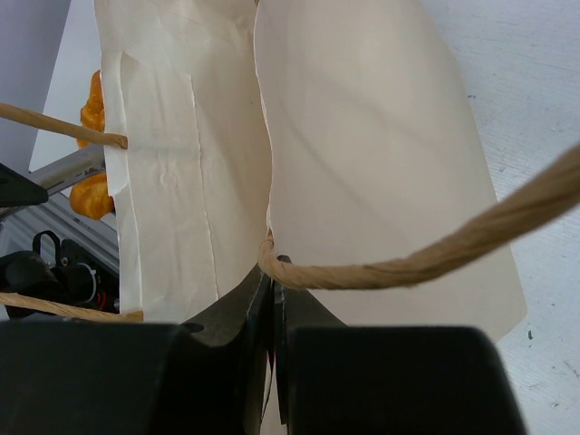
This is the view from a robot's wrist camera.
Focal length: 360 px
Find the distance between pixel (x=561, y=389) and the camera. (in mm)
320 mm.
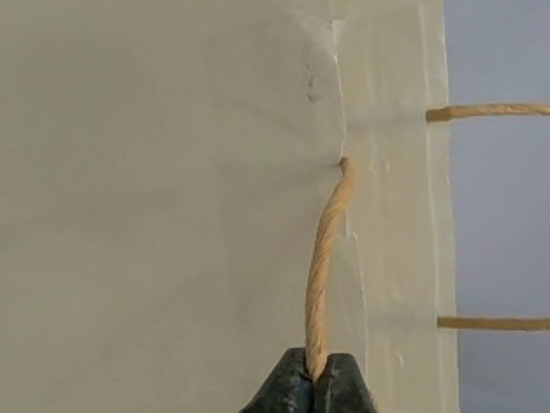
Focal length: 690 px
Find the distance between pixel (x=180, y=366) and the camera. (in mm)
239 mm.
